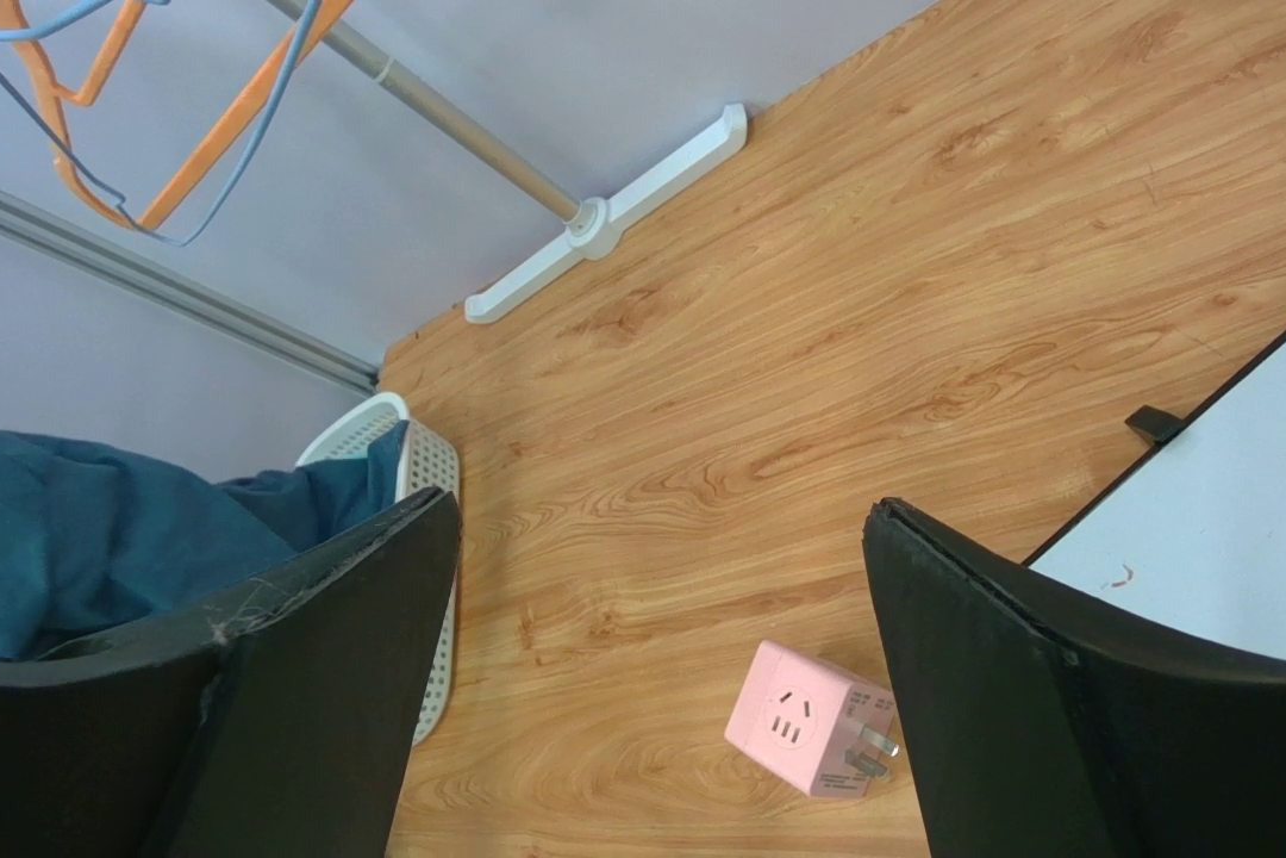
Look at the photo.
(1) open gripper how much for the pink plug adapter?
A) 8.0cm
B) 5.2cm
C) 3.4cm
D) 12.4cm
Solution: A)
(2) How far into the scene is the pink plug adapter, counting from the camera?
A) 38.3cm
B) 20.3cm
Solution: A)
